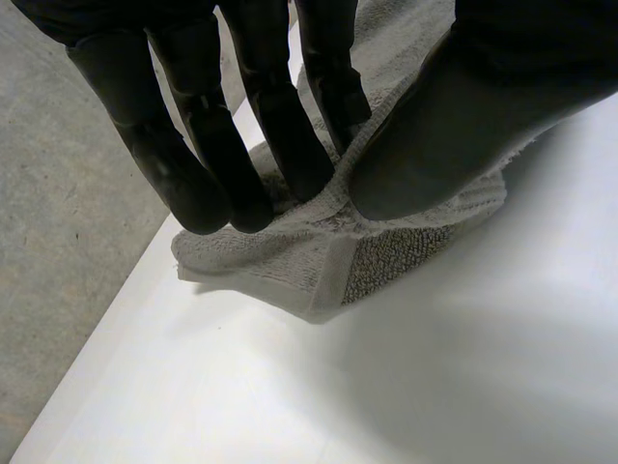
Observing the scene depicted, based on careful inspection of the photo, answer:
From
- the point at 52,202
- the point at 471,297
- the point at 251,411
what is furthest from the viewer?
the point at 52,202

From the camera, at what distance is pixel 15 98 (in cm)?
54.6

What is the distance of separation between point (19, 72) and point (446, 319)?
0.671 m

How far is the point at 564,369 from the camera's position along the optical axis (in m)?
0.135

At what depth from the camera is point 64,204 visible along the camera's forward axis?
0.583m

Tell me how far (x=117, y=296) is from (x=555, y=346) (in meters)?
0.625

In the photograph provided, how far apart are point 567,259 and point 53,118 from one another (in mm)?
676

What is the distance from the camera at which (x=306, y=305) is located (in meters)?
0.250

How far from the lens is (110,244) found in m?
0.623

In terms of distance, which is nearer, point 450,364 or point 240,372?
point 450,364

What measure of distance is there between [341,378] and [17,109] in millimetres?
619

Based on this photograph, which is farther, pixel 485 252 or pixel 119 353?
pixel 119 353

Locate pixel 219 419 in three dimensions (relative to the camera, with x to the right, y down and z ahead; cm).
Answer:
(-5.9, 12.1, 24.8)

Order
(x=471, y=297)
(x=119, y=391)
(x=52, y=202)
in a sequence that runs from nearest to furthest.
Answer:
(x=471, y=297), (x=119, y=391), (x=52, y=202)

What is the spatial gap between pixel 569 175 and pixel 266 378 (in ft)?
0.660

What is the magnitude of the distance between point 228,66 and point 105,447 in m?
0.663

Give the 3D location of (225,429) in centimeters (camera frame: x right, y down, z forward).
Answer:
(-5.3, 12.3, 23.8)

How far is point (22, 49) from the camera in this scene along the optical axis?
0.550 metres

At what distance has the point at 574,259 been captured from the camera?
15.6cm

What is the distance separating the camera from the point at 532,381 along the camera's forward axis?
0.139 metres

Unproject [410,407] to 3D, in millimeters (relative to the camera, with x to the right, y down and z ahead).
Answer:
(44, 75, 164)

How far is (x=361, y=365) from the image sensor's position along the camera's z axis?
194mm
